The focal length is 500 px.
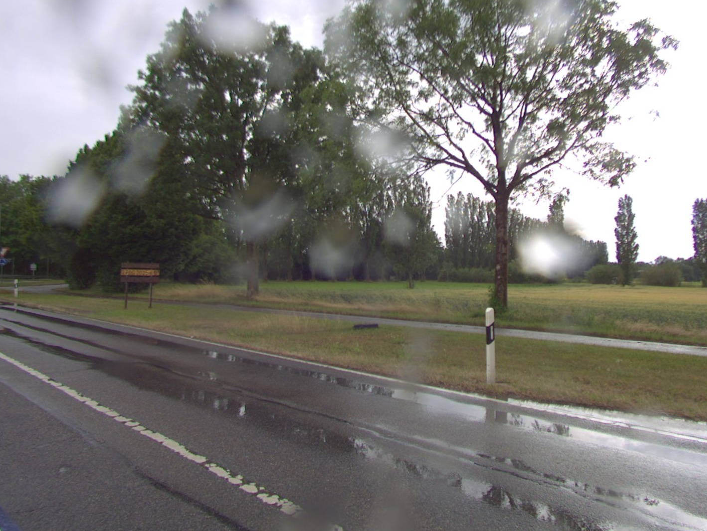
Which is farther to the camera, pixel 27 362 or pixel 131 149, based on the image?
pixel 131 149

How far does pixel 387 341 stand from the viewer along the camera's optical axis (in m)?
11.8

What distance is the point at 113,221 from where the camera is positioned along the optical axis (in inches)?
1197

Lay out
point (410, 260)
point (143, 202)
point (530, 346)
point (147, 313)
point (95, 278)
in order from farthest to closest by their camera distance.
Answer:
point (410, 260) > point (95, 278) > point (143, 202) > point (147, 313) > point (530, 346)

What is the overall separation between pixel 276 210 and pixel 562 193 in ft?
42.5

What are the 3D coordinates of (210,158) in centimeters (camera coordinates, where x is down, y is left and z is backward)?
(-491, 670, -2362)

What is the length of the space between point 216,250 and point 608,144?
6017 cm

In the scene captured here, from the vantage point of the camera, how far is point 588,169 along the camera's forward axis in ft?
60.0

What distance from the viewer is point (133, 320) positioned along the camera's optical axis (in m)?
16.8

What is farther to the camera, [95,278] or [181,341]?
[95,278]

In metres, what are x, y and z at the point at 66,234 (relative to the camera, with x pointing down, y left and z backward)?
(-1.97, 18.50, -32.93)

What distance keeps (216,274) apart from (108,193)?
39.6 meters

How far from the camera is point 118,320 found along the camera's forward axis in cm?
1657

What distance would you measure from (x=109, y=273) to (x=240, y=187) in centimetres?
1399

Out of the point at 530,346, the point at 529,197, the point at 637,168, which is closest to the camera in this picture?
the point at 530,346

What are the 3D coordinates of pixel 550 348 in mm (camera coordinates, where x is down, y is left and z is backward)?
(1719, -4221, -10468)

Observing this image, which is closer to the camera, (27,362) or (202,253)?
(27,362)

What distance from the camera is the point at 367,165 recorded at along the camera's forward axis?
13.4m

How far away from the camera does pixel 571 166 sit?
1738cm

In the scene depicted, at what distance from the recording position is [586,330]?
562 inches

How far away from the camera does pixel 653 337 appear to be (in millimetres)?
12686

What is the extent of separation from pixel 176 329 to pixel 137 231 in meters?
18.8

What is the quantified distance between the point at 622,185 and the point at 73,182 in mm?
30750
